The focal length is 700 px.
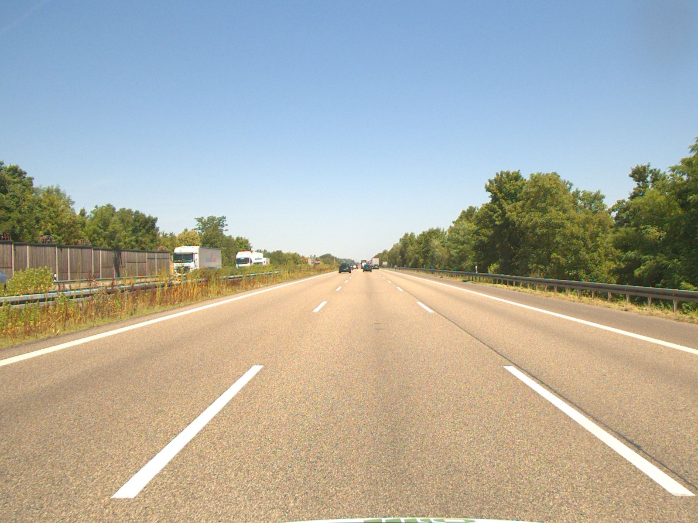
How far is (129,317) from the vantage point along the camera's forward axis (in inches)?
781

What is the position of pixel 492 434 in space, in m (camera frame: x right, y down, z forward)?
(1.29, 1.48, 6.28)

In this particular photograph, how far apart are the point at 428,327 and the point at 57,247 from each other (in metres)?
55.4

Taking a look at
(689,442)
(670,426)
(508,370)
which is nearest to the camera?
(689,442)

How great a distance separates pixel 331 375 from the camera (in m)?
9.92

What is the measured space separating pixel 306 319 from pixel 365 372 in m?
9.30

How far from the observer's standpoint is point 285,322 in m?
18.2

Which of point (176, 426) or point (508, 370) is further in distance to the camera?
point (508, 370)

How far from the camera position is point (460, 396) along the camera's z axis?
8.15m

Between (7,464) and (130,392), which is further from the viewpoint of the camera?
(130,392)

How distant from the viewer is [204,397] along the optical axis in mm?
8075

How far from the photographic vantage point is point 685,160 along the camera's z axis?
99.1 feet

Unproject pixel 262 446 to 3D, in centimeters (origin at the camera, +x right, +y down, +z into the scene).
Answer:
(-73, 150, 606)

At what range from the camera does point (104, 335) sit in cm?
1518

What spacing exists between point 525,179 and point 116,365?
53.7 metres

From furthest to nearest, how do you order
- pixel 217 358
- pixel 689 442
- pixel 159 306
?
pixel 159 306, pixel 217 358, pixel 689 442

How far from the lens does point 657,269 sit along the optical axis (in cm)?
3103

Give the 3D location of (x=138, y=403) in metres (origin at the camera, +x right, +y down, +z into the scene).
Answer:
(-2.32, 1.50, 7.92)

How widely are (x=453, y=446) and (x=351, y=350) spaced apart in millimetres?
6357

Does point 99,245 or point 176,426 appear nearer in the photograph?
point 176,426

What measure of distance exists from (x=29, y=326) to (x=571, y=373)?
1071 cm

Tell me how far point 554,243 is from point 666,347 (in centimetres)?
3900

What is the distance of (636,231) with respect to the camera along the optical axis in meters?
36.9
